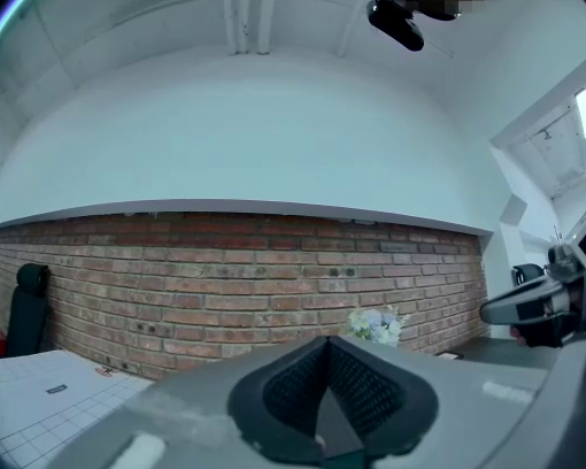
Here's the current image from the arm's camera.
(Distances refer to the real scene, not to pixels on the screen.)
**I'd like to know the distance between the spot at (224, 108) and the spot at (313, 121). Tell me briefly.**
roughly 42.6 centimeters

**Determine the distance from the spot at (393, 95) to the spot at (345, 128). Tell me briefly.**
Around 67.1 centimeters.

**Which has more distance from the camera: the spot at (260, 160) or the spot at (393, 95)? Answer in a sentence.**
That would be the spot at (393, 95).

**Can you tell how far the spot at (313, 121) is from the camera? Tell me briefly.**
Looks like 73.4 centimeters.

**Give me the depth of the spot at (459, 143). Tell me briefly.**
Approximately 86.0 centimeters.

